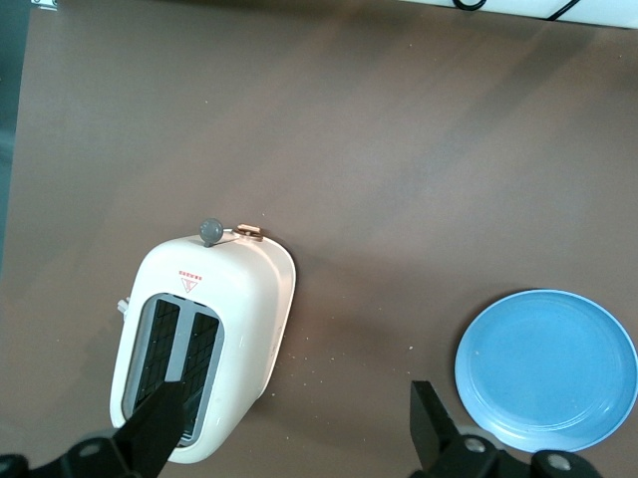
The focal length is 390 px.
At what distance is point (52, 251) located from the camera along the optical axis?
57.5 centimetres

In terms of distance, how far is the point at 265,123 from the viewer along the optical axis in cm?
50.4

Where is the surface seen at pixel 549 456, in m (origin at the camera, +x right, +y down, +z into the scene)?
(0.058, 0.055, 0.098)

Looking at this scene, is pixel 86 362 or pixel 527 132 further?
pixel 86 362

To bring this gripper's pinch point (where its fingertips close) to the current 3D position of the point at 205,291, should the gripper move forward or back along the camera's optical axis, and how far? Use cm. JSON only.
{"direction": "forward", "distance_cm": 19.7}

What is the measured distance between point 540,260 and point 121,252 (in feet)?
1.843

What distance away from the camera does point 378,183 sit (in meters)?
0.486

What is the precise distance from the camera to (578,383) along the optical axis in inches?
18.18

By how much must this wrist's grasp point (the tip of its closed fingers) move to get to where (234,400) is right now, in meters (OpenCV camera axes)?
(-0.077, 0.094, 0.217)

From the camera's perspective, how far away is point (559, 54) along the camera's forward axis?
0.441 m

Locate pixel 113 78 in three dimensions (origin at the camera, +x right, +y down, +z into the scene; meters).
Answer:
(-0.292, -0.231, 0.534)

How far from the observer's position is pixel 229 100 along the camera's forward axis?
1.669 ft

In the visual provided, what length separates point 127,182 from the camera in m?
0.544

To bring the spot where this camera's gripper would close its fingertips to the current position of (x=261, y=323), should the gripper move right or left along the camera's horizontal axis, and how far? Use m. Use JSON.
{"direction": "left", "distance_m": 0.051}

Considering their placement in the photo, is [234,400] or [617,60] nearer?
[234,400]

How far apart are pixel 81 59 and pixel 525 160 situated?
610mm

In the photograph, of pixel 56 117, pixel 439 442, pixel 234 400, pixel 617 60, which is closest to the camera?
pixel 439 442

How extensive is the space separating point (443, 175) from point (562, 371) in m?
0.279

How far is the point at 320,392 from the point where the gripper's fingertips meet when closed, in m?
0.386

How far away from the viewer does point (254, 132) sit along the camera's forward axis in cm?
50.7

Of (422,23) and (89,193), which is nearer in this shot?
(422,23)

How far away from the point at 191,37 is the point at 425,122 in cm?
32.8

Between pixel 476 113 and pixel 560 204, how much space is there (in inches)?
5.82

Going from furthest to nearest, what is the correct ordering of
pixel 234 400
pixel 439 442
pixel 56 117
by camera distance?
pixel 56 117
pixel 234 400
pixel 439 442

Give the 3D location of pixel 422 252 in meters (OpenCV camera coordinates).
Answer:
(0.125, 0.011, 0.485)

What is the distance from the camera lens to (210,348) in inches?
15.79

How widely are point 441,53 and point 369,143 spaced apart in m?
0.136
